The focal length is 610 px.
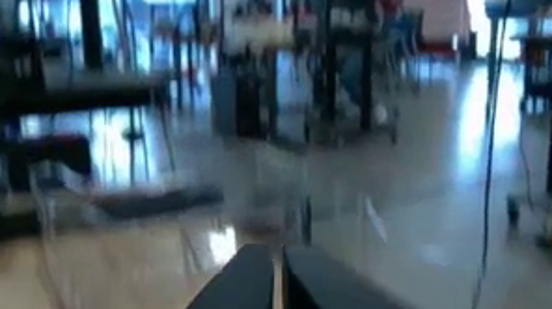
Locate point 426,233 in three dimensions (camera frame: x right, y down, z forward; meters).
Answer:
(0.703, 0.378, 2.963)

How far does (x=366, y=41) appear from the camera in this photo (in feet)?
15.824

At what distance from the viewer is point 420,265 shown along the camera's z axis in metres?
2.591

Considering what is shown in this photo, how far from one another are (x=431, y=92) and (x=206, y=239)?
4465 mm

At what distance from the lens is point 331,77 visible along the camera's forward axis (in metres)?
4.855

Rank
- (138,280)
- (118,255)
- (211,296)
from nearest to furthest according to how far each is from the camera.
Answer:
(211,296) → (138,280) → (118,255)

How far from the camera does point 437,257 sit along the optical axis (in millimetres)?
2684

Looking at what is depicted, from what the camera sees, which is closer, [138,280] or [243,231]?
[138,280]

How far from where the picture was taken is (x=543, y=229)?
9.893 feet

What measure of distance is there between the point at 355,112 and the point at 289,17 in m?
0.917

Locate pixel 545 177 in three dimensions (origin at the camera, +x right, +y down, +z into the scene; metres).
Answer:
(1.553, 0.138, 3.695)

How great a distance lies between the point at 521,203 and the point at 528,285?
103.8 cm

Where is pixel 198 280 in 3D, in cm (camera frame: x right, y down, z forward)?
(-7.8, 12.6, 59.8)

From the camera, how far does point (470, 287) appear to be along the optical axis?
240.3 centimetres

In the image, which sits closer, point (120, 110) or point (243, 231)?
point (243, 231)

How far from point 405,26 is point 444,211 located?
6.537 ft

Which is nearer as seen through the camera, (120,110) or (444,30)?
(120,110)

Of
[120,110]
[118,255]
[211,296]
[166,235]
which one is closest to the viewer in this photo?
[211,296]

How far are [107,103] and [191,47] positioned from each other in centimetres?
365.5

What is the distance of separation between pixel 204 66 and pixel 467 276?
2.827 meters

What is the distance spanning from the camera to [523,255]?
2744 millimetres

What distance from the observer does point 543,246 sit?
286.0cm

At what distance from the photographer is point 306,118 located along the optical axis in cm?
491.5
